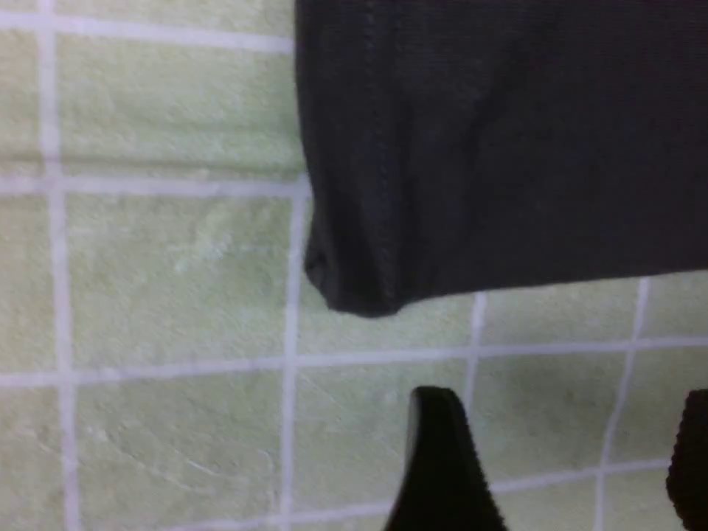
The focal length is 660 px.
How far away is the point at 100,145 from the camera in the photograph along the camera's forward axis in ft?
0.406

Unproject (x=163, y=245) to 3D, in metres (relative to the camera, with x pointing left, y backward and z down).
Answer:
(0.039, -0.134, -0.004)

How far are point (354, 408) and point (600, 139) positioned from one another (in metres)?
0.087

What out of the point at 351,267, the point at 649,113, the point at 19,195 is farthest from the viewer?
the point at 649,113

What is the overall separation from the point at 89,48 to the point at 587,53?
106 millimetres

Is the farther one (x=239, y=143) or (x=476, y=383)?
(x=476, y=383)

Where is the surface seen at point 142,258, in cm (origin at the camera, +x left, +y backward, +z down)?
(4.3, -13.3, -0.1)

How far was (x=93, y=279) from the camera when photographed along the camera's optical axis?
0.131 meters

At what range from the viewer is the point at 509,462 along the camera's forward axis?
0.184 meters

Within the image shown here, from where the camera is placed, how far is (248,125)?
0.132 metres

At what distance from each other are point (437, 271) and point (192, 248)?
2.23 inches

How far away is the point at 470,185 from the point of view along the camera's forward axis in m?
0.152

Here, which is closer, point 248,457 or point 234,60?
point 234,60

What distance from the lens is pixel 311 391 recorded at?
156 mm

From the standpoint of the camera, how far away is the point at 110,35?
11.9 centimetres

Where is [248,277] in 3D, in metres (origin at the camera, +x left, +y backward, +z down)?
(0.023, -0.142, 0.003)

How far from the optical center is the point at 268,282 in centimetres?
14.4

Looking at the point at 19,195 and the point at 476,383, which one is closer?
the point at 19,195

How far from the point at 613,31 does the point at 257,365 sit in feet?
0.360

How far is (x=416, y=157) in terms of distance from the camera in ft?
0.476

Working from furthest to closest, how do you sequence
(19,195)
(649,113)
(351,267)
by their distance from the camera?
(649,113)
(351,267)
(19,195)
